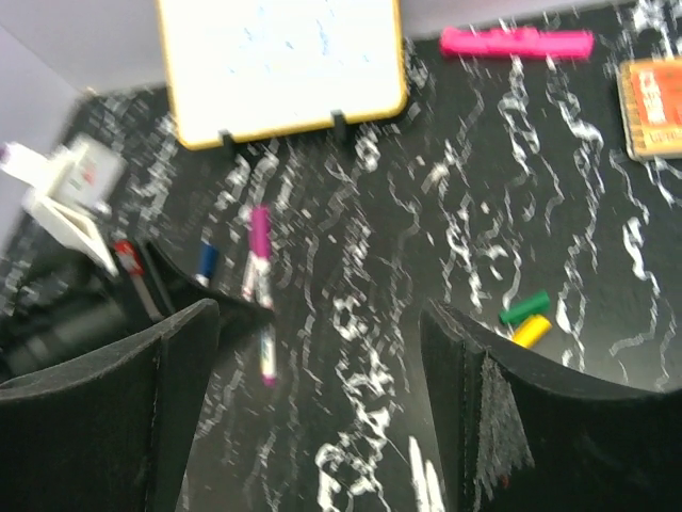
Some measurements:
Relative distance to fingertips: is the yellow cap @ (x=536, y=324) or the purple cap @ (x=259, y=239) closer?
the yellow cap
